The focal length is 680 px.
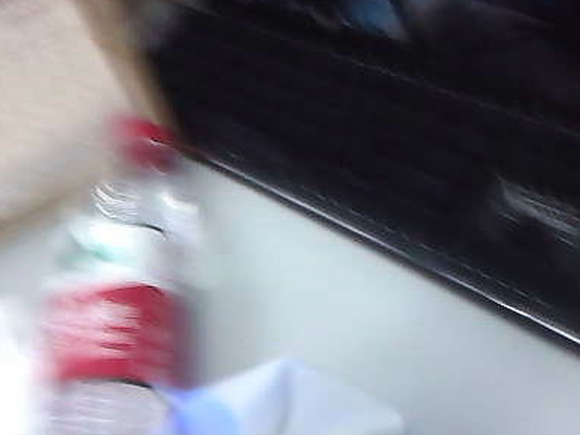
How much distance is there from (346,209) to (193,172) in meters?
0.130

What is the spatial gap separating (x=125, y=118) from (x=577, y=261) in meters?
0.284

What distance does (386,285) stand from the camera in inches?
14.97

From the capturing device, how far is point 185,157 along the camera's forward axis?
0.453 metres

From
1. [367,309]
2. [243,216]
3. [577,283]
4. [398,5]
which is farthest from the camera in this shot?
[398,5]

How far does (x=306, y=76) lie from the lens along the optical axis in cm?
44.1

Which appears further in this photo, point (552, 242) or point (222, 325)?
point (222, 325)

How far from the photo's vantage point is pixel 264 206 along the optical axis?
1.421ft

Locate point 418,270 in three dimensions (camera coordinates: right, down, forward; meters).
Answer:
(0.068, 0.028, 0.356)

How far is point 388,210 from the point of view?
367mm

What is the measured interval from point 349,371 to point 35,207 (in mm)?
235

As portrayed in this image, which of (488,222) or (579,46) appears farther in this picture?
(579,46)

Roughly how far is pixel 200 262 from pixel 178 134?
89 mm

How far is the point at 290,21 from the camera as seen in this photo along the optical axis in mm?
482

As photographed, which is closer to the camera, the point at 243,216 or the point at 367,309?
the point at 367,309

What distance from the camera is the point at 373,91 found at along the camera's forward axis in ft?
1.368

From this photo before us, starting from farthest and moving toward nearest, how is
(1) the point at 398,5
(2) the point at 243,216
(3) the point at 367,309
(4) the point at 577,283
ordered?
(1) the point at 398,5 > (2) the point at 243,216 > (3) the point at 367,309 > (4) the point at 577,283

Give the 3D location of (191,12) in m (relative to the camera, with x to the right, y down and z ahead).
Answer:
(-0.075, -0.156, 0.518)

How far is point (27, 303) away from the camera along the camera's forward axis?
1.378 ft

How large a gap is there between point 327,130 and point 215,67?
0.354 ft

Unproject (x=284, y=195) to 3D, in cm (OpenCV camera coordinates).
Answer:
(-0.4, -1.3, 41.0)

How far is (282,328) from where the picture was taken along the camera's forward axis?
37.6cm
